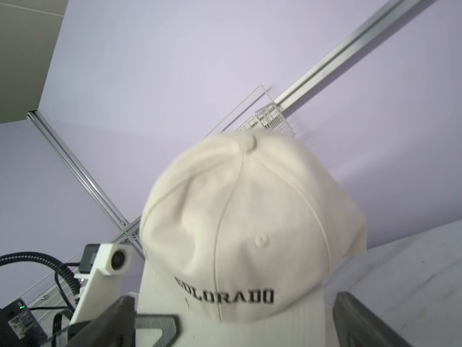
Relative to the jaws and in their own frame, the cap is one centimetre to the right, one centimetre up and five centimetres forward.
